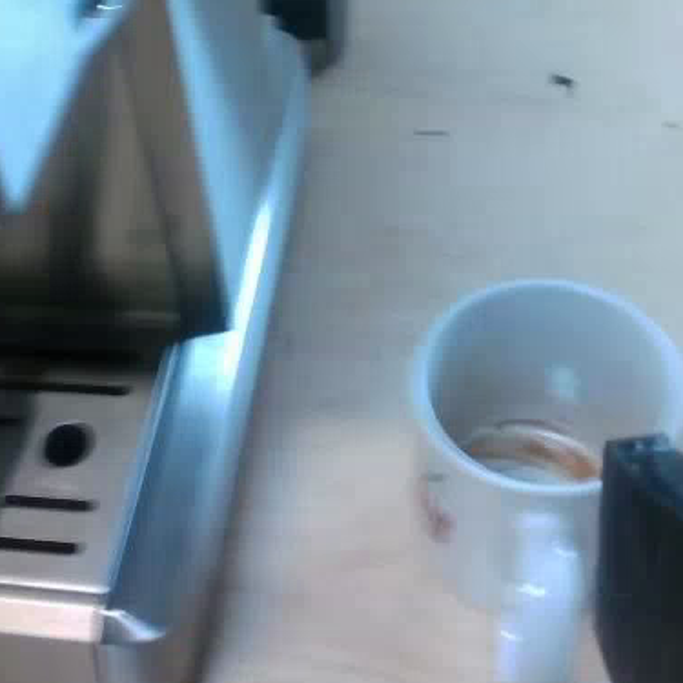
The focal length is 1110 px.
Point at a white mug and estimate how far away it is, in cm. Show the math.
Pixel: (538, 372)
Opposite edges: (460, 595), (594, 288)
Apparent span = sqrt((594 - 460)**2 + (595 - 288)**2) = 335 px
Real span ~ 11.8 cm
Depth = focal length * real span / apparent span = 1110 * 11.8 / 335 = 39.1 cm
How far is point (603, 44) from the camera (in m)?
0.58
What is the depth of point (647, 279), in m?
0.48
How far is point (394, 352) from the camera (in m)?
0.48
